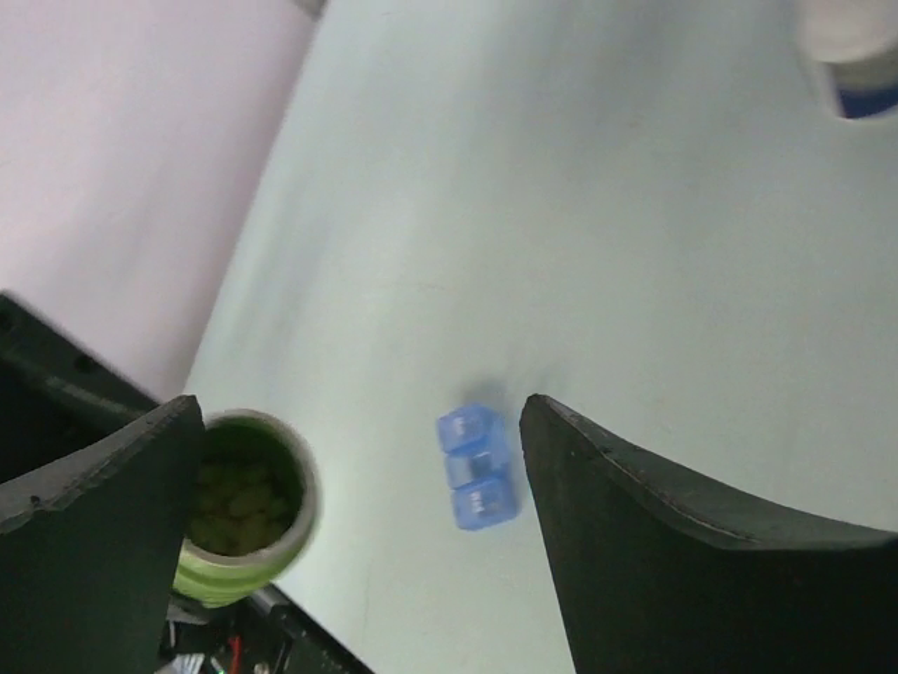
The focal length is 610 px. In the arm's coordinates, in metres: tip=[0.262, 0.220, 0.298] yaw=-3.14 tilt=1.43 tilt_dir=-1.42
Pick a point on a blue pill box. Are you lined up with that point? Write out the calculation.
Blue pill box: at (473, 466)
Where the gripper would land if lowered vertically: (729, 540)
Error right in the image: about -0.148 m
Error up in the image: about 0.066 m
Image right, in the arm's axes = (cos(yaw), sin(yaw)) = (cos(-3.14), sin(-3.14)) = (-1.000, -0.002)
Image up, in the arm's axes = (-sin(yaw), cos(yaw)) = (0.002, -1.000)
Move = error right * image right + error up * image up = -0.148 * (-1.000, -0.002) + 0.066 * (0.002, -1.000) = (0.148, -0.066) m
Target = tip + move = (0.262, 0.220) + (0.148, -0.066) = (0.410, 0.154) m
Distance to move = sqrt(0.148^2 + (-0.066)^2) = 0.162 m
Lined up (within 0.02 m)? 0.162 >= 0.02, so no
